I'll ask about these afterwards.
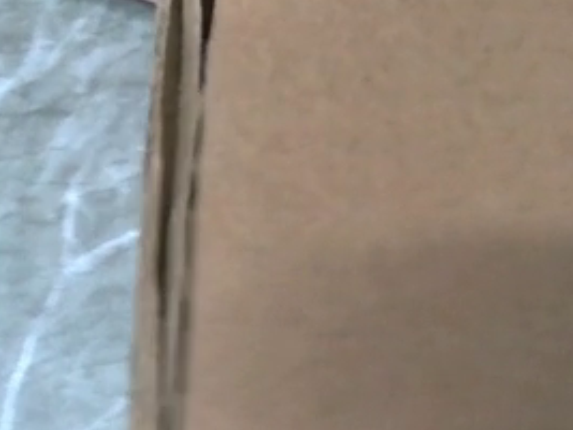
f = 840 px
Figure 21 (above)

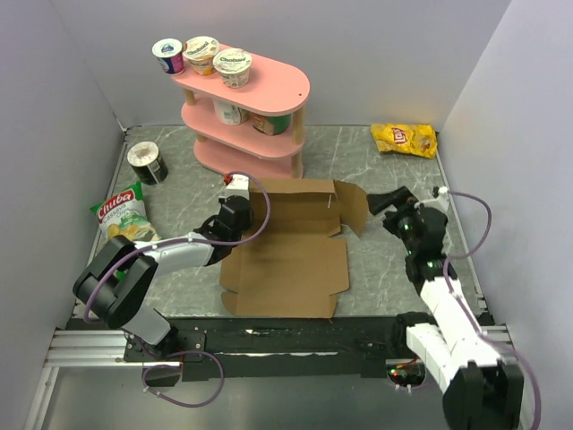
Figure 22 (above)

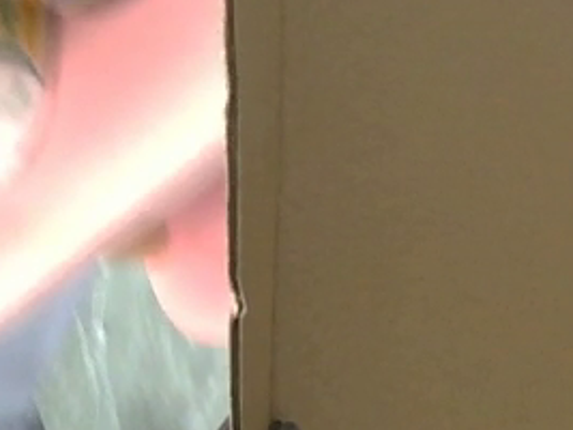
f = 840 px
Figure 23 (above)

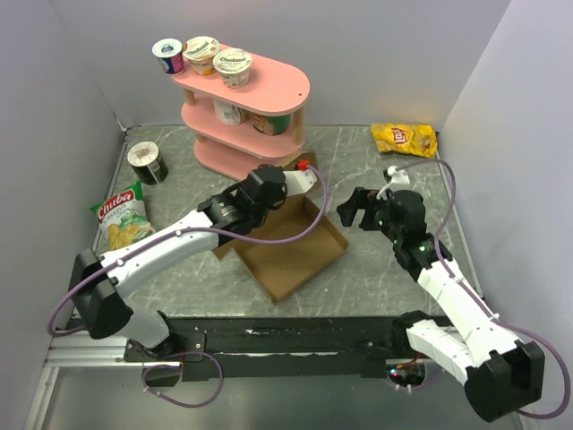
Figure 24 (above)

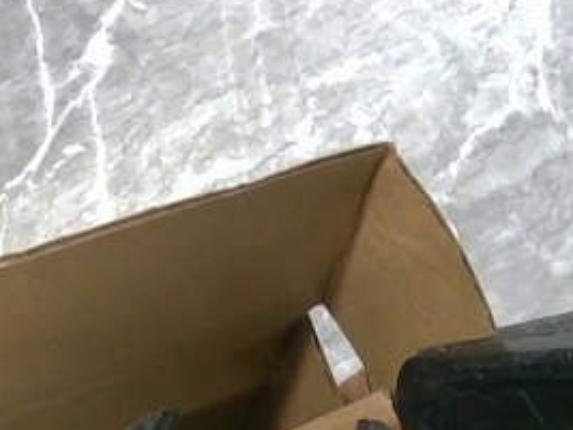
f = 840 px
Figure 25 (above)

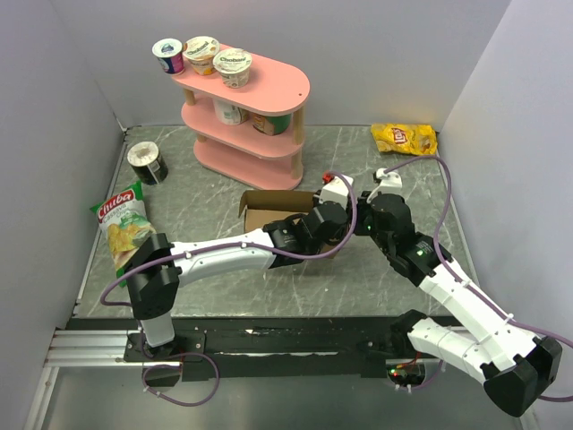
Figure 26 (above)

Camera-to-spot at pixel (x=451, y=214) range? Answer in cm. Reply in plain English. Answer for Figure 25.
The spot at pixel (x=451, y=214) sits about 39.2 centimetres away.
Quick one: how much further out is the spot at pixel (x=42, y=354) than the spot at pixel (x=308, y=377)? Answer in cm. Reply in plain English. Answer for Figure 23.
Close to 60.7 centimetres.
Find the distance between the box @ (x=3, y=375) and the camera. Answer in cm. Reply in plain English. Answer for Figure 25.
Approximately 13.5 centimetres.
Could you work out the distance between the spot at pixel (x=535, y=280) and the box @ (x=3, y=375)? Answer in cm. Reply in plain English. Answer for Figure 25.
roughly 29.3 centimetres
